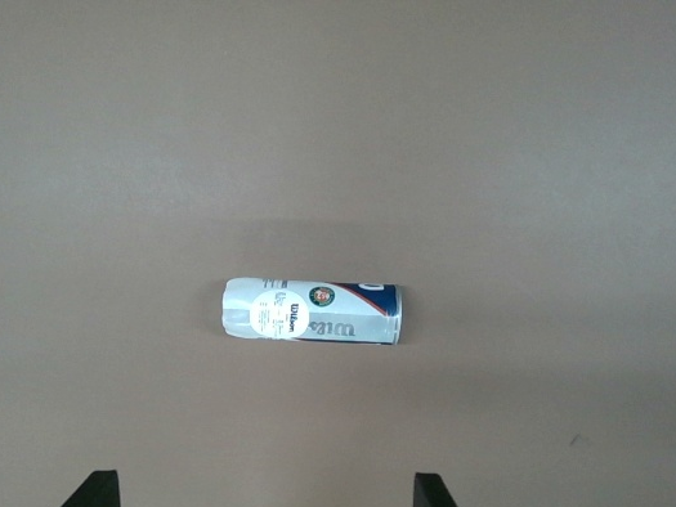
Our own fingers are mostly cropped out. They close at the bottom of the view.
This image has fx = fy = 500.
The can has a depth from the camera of 23 in.
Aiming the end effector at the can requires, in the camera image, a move up.
